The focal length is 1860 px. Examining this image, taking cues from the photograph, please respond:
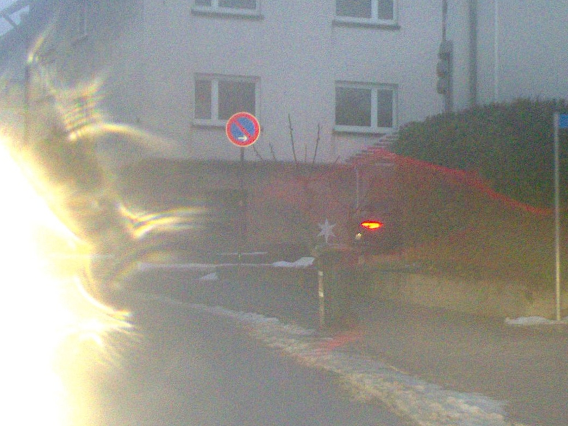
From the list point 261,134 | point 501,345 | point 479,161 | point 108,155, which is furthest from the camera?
point 108,155

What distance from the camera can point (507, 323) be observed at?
2178 cm

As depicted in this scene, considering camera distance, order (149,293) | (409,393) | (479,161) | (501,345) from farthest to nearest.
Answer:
(149,293) → (479,161) → (501,345) → (409,393)

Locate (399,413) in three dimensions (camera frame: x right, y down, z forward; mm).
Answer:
(830, 1432, 13356)

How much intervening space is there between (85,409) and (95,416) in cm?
60

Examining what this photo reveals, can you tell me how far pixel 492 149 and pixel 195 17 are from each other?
91.2 ft

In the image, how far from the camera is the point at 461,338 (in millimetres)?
19591

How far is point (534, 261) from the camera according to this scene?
2121cm

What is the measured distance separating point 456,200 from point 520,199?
80.3 inches

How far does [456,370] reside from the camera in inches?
631

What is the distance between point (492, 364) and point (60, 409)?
168 inches

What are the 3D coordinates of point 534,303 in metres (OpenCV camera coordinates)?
(2.87, 1.04, 21.31)

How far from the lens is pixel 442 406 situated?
13.4 m

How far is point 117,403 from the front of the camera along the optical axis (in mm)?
14060

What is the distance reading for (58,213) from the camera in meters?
48.5

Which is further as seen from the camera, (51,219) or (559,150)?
(51,219)

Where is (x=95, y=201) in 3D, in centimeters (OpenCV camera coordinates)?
(-485, -28, 4823)

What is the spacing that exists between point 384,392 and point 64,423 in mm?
2628

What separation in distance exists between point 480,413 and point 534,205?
328 inches

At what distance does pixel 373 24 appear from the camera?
5051cm

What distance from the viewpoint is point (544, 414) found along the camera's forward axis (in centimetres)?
1304

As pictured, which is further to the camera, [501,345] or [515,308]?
[515,308]

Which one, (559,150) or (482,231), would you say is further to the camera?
(482,231)
